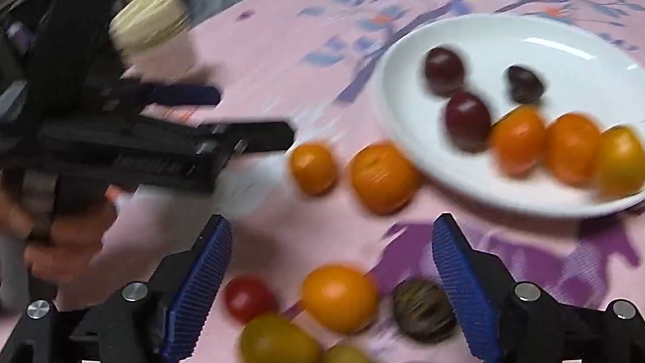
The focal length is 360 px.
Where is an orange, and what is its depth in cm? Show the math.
Pixel: (384, 179)
Endpoints: (360, 151), (404, 205)
Size in the image = sqrt((404 - 360)**2 + (205 - 151)**2) = 70 px
Real size ~ 4.3 cm
Depth = focal length * real size / size in the image = 360 * 4.3 / 70 = 22.1 cm
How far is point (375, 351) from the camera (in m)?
0.158
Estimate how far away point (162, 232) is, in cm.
23.9
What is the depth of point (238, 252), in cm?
21.9
